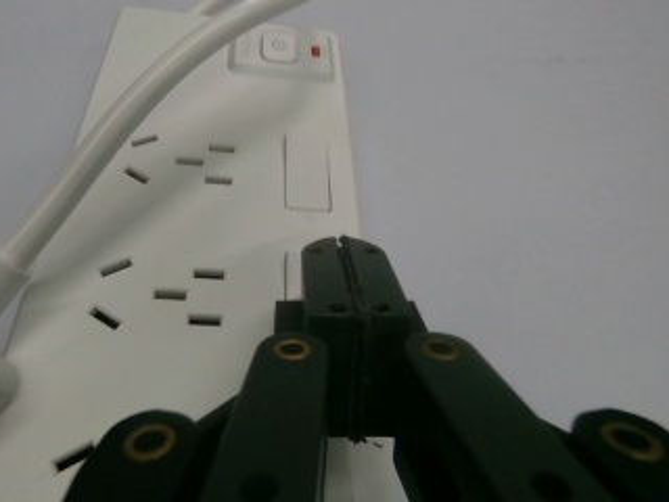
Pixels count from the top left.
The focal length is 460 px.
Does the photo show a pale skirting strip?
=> Nope
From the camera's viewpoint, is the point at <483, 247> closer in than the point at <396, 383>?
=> Nope
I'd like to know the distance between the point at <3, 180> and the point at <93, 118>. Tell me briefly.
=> Roughly 43 mm.
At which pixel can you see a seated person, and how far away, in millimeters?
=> I can't see the seated person here.
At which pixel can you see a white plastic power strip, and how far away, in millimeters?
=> <208, 210>, 125 mm
